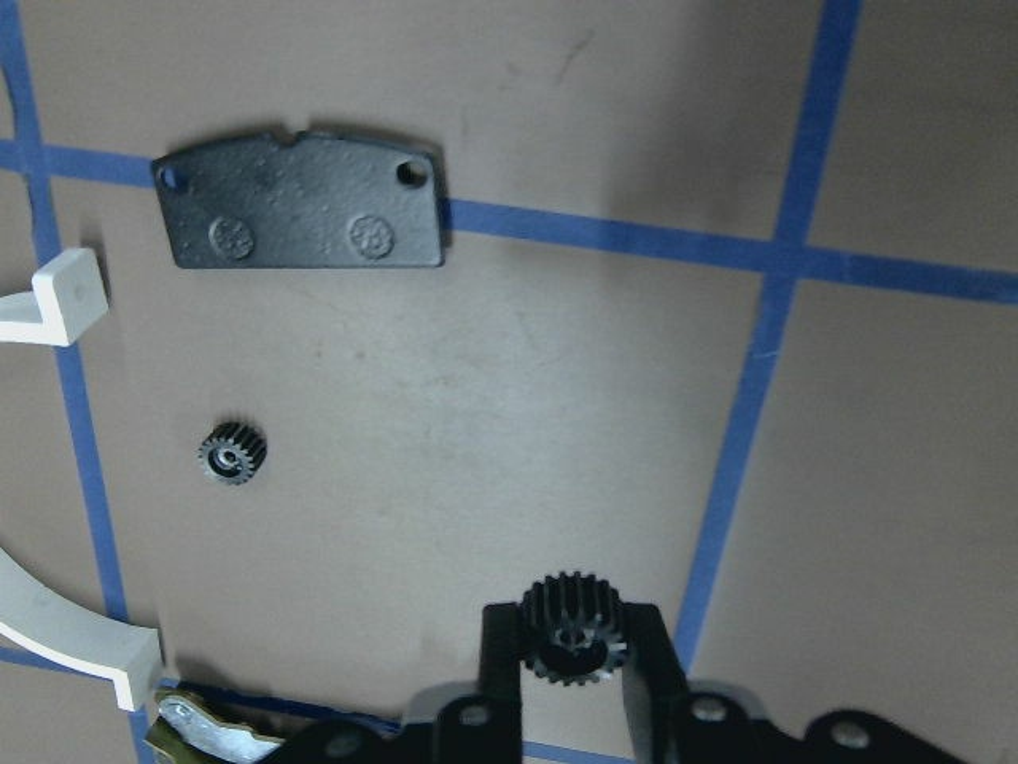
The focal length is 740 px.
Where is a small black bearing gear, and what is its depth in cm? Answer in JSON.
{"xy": [570, 618], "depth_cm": 14.5}
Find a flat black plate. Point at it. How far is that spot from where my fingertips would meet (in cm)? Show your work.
Where the fingertips would meet: pixel (570, 649), depth ≈ 16.0 cm
Flat black plate: pixel (303, 199), depth ≈ 22.2 cm
Forward = object depth − fingertip depth = 22.2 − 16.0 = 6.2 cm
Right of the fingertips ≈ -7.6 cm
Down from the fingertips ≈ -11.3 cm
Total distance = √(forward² + right² + down²) = √(6.2² + (-7.6)² + (-11.3)²) = 15.0 cm
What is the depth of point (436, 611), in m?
0.30
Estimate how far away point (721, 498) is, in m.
0.26
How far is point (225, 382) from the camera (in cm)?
26.5
